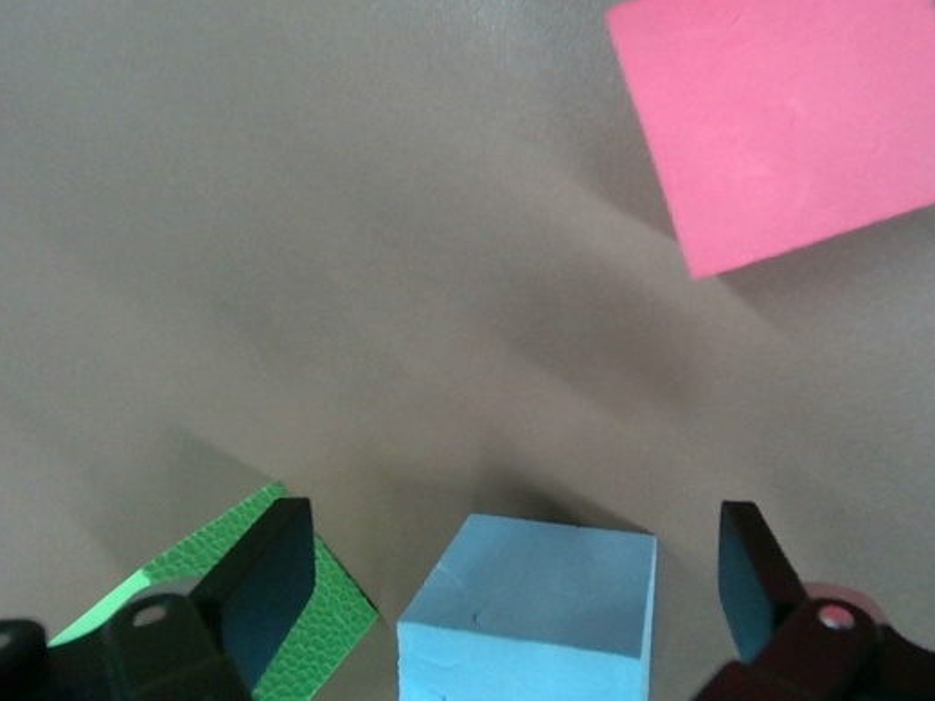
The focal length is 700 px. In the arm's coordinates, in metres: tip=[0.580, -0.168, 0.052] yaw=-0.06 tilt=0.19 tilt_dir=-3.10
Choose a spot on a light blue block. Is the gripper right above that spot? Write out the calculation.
Light blue block: at (527, 630)
Where the gripper would land: (562, 453)
Offset right in the picture ≈ 0.002 m
Offset up in the picture ≈ -0.027 m
Picture right, in the arm's axes = (cos(yaw), sin(yaw)) = (cos(-0.06), sin(-0.06)) = (0.998, -0.060)
Picture up, in the arm's axes = (-sin(yaw), cos(yaw)) = (0.060, 0.998)
Move = offset right · picture right + offset up · picture up = 0.002 · (0.998, -0.060) + (-0.027) · (0.060, 0.998) = (0.000, -0.027) m
Goal = tip + move = (0.580, -0.168) + (0.000, -0.027) = (0.580, -0.195) m
Distance to move = √(0.000² + (-0.027)²) = 0.027 m
Lined up (within 0.02 m)? 0.027 ≥ 0.02, so no
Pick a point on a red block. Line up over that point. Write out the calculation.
Red block: at (797, 81)
Where the gripper would land: (562, 453)
Offset right in the picture ≈ 0.061 m
Offset up in the picture ≈ 0.102 m
Picture right, in the arm's axes = (cos(yaw), sin(yaw)) = (cos(-0.06), sin(-0.06)) = (0.998, -0.060)
Picture up, in the arm's axes = (-sin(yaw), cos(yaw)) = (0.060, 0.998)
Move = offset right · picture right + offset up · picture up = 0.061 · (0.998, -0.060) + 0.102 · (0.060, 0.998) = (0.067, 0.098) m
Goal = tip + move = (0.580, -0.168) + (0.067, 0.098) = (0.647, -0.070) m
Distance to move = √(0.067² + 0.098²) = 0.119 m
Lined up already (within 0.02 m)? 0.119 ≥ 0.02, so no
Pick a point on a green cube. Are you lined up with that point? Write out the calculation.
Green cube: at (326, 622)
Where the gripper would land: (562, 453)
Offset right in the picture ≈ -0.073 m
Offset up in the picture ≈ -0.053 m
Picture right, in the arm's axes = (cos(yaw), sin(yaw)) = (cos(-0.06), sin(-0.06)) = (0.998, -0.060)
Picture up, in the arm's axes = (-sin(yaw), cos(yaw)) = (0.060, 0.998)
Move = offset right · picture right + offset up · picture up = -0.073 · (0.998, -0.060) + (-0.053) · (0.060, 0.998) = (-0.076, -0.049) m
Goal = tip + move = (0.580, -0.168) + (-0.076, -0.049) = (0.504, -0.217) m
Distance to move = √((-0.076)² + (-0.049)²) = 0.090 m
Lined up (within 0.02 m)? 0.090 ≥ 0.02, so no
